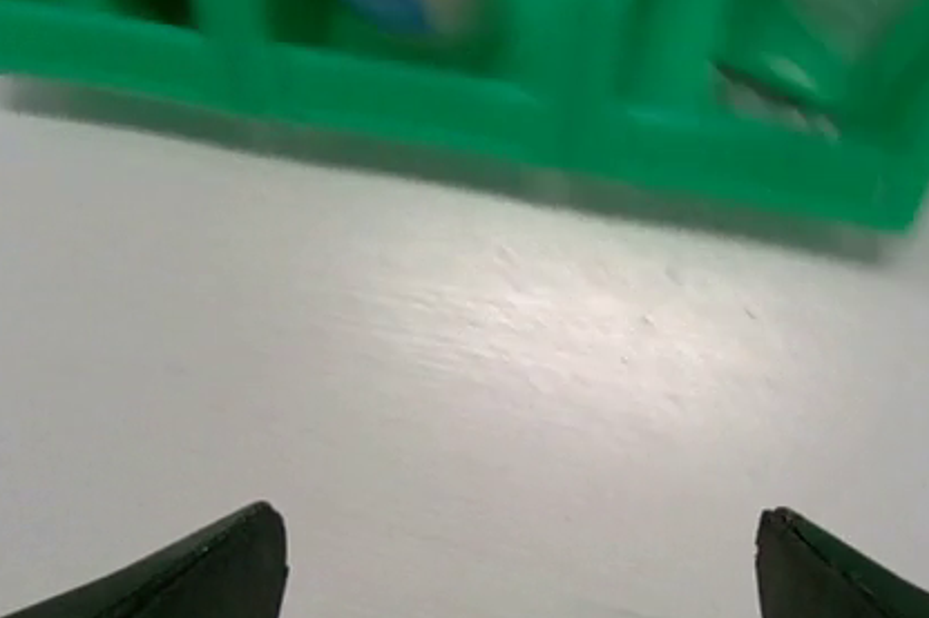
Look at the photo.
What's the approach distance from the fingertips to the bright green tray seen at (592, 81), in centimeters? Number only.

18.4

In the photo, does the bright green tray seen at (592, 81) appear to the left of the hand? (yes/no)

No

